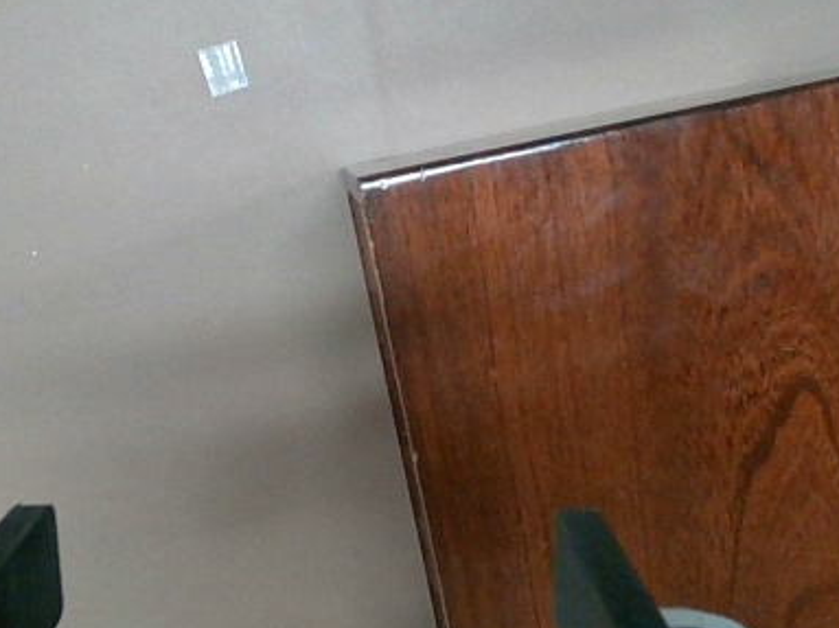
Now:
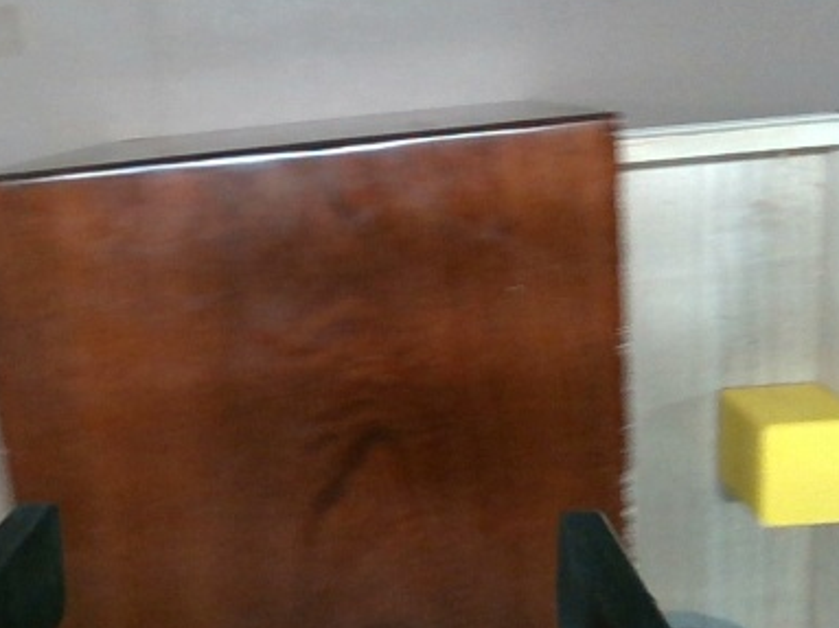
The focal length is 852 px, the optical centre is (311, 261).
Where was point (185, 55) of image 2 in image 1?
[411, 73]
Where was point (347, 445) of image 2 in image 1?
[772, 401]
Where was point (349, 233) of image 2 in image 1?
[764, 186]
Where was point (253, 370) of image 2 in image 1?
[675, 337]
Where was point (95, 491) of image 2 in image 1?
[517, 485]
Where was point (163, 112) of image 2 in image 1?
[393, 131]
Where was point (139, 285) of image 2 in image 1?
[558, 263]
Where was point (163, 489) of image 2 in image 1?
[588, 473]
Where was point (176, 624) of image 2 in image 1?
hidden
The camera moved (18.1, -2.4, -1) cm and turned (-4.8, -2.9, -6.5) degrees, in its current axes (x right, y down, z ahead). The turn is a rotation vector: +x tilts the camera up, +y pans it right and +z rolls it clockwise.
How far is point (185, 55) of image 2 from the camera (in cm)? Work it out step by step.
In image 1: (411, 73)
Lens distortion: small
With the camera's turn undone = (411, 73) rotated by (4.8, 2.9, 6.5) degrees = (483, 10)
Parallax in x = 483 - 185 = 298 px
Pixels from centre = 483 - 311 = 172 px
Depth = (focal length * move right - pixels from centre * move ahead) / parallax = (852 * 18.1 - 172 * (-1)) / 298 = (15421.2 - (-172)) / 298 = 15593.2 / 298 = 52.3 cm
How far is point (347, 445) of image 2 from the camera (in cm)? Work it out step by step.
In image 1: (772, 401)
Lens distortion: small
With the camera's turn undone = (772, 401) rotated by (4.8, 2.9, 6.5) degrees = (808, 386)
Parallax in x = 808 - 347 = 461 px
Pixels from centre = 808 - 311 = 497 px
Depth = (focal length * move right - pixels from centre * move ahead) / parallax = (852 * 18.1 - 497 * (-1)) / 461 = (15421.2 - (-497)) / 461 = 15918.2 / 461 = 34.5 cm
